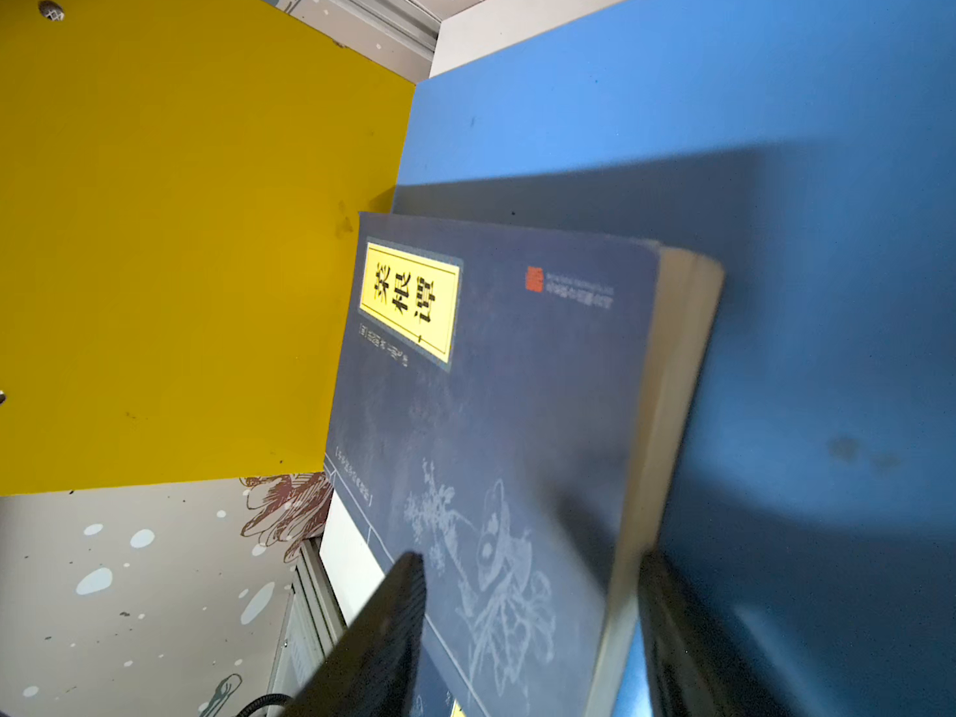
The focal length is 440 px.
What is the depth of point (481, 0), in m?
0.508
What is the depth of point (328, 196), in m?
0.213
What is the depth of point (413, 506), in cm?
15.1
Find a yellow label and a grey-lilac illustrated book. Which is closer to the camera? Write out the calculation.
Yellow label: pixel (407, 297), depth ≈ 16.8 cm
Grey-lilac illustrated book: pixel (525, 346), depth ≈ 10.9 cm
Comparison: 10.9 < 16.8
Answer: grey-lilac illustrated book
